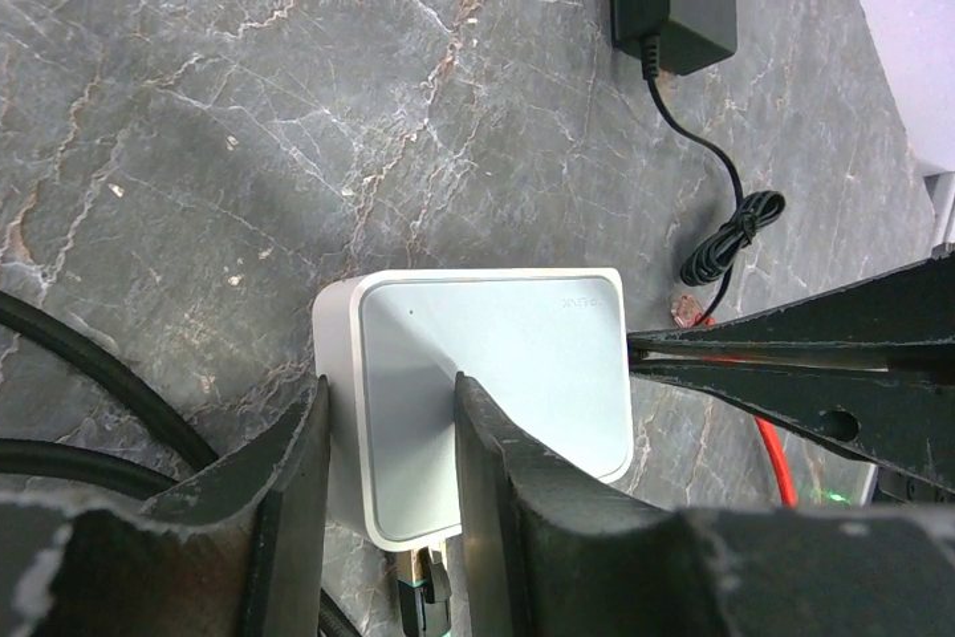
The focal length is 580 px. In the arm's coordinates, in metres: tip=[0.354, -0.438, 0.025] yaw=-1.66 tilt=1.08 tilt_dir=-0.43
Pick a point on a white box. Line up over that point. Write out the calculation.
White box: at (521, 328)
Where the gripper would land: (396, 391)
Offset right in the picture ≈ 0.037 m
Offset up in the picture ≈ 0.017 m
Picture right, in the arm's axes = (cos(yaw), sin(yaw)) = (cos(-1.66), sin(-1.66)) = (-0.089, -0.996)
Picture up, in the arm's axes = (-sin(yaw), cos(yaw)) = (0.996, -0.089)
Move = offset right * picture right + offset up * picture up = 0.037 * (-0.089, -0.996) + 0.017 * (0.996, -0.089) = (0.014, -0.038) m
Goal = tip + move = (0.354, -0.438) + (0.014, -0.038) = (0.368, -0.476) m
Length of the move = sqrt(0.014^2 + (-0.038)^2) = 0.040 m
Lined up already (within 0.02 m)? 0.040 >= 0.02, so no
